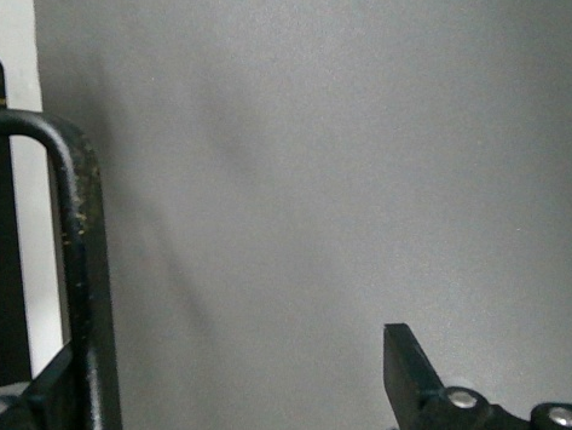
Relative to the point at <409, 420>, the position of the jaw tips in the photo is higher.
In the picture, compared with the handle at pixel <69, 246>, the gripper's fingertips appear lower.
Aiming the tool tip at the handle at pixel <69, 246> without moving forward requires 4.2 centimetres left and 4.9 centimetres up.
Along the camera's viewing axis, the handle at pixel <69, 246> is 11.7 centimetres out.
